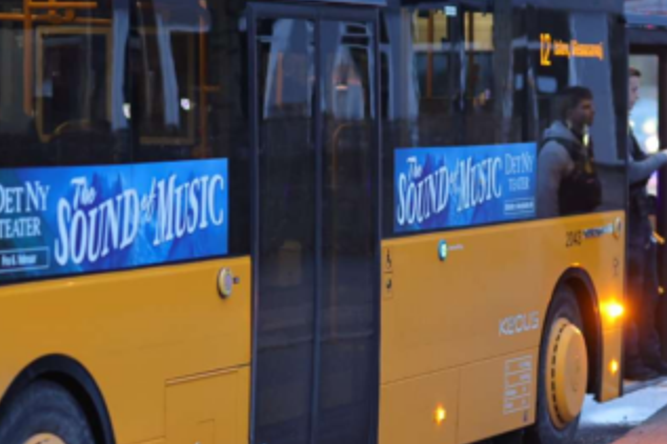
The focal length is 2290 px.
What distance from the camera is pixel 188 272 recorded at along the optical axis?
831cm

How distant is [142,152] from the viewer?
8.04 m

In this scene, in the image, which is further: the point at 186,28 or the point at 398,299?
the point at 398,299

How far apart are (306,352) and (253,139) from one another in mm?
973

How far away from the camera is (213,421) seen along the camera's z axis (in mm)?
8511

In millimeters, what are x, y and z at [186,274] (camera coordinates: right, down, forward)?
(-533, 191, 8305)

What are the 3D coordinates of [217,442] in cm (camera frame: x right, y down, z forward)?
(-43, 83, 855)

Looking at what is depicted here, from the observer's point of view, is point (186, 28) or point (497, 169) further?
point (497, 169)

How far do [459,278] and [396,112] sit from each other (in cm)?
104

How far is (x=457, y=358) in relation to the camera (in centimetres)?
1067

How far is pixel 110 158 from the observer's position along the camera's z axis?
786 centimetres

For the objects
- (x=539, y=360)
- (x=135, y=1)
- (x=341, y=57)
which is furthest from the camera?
(x=539, y=360)

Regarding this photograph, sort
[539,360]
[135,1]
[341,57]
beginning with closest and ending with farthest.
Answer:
[135,1]
[341,57]
[539,360]

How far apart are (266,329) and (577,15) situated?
3885 millimetres

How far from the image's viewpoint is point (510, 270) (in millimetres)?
11224

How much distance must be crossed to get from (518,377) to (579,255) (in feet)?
3.45

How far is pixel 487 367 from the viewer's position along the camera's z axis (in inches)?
433

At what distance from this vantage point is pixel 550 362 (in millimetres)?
11839

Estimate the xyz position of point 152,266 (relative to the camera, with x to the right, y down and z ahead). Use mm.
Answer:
(-638, 156, 8099)

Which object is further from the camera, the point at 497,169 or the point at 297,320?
the point at 497,169

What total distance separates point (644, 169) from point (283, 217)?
4545 millimetres

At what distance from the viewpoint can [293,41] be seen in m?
9.09

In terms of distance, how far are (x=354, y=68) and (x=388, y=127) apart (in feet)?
1.32
